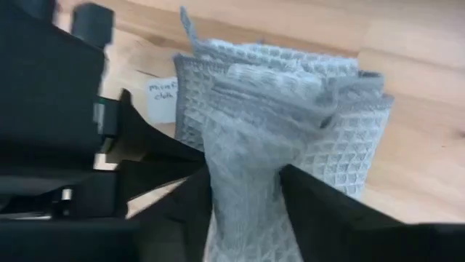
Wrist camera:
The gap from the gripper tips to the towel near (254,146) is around 1.6 cm.
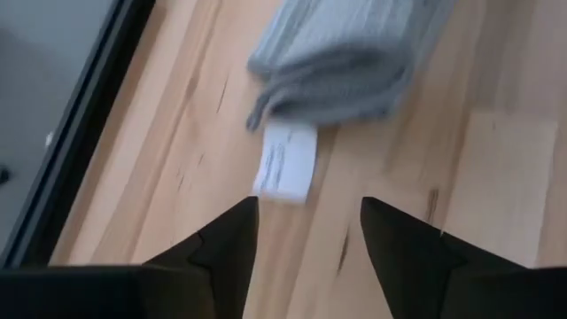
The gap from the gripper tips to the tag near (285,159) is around 7.6 cm.
